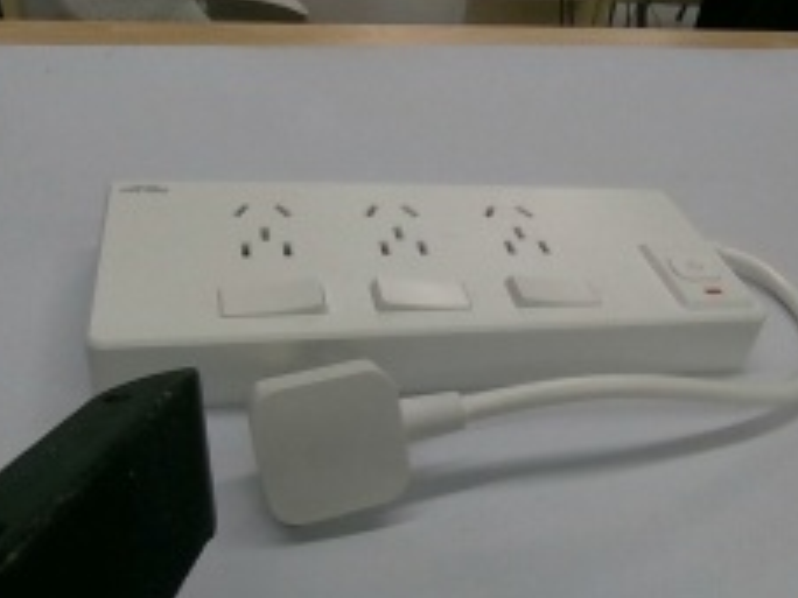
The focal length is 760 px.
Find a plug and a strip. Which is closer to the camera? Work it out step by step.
Plug: pixel (327, 442), depth ≈ 18.3 cm
Strip: pixel (425, 274), depth ≈ 24.3 cm
Comparison: 18.3 < 24.3
Answer: plug
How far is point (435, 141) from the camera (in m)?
0.371
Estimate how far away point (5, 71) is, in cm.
35.6
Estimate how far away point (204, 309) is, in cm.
21.3
